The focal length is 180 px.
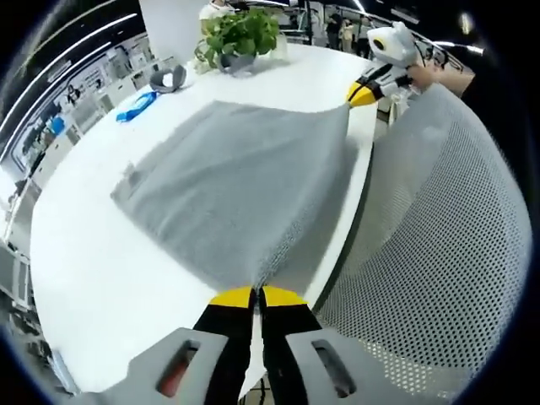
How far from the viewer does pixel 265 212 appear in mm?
223

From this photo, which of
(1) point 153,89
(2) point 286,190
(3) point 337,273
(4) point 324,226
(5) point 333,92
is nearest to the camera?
(3) point 337,273

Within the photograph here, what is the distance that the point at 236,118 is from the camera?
0.344m

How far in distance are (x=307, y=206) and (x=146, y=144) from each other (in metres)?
0.376

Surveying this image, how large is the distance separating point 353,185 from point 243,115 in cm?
26.7

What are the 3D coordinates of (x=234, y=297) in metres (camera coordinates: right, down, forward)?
(-0.016, 0.052, 0.090)

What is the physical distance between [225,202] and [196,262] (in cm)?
8.8

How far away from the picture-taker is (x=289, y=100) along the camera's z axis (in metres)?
0.381

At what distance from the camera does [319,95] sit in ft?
1.314

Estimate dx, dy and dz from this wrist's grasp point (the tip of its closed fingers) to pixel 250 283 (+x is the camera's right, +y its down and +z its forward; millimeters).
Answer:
(-11, 33, 53)

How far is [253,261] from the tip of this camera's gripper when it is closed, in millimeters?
68

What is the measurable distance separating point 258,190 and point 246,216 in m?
0.042

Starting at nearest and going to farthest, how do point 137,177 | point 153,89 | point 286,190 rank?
1. point 286,190
2. point 137,177
3. point 153,89

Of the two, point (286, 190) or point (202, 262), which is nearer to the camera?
point (202, 262)

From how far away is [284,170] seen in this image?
25.7cm

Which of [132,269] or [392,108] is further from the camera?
[392,108]

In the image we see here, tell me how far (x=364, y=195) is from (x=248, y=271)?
0.194 metres

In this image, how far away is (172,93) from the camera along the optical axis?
516 millimetres

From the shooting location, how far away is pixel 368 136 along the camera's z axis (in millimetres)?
304

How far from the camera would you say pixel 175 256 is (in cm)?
19.6

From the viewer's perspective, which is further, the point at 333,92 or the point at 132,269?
the point at 333,92

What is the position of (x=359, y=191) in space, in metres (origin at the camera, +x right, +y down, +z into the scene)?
(0.140, -0.020, 0.232)

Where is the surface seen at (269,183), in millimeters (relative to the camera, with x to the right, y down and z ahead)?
(9, -30, 246)

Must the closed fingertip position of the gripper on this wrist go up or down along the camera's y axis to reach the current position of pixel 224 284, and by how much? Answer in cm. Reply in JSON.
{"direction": "down", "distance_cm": 3.6}

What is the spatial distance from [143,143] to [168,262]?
0.313 meters

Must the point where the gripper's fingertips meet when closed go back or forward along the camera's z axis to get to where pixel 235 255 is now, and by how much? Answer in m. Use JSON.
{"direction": "forward", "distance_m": 0.072}

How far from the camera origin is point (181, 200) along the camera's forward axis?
24.0cm
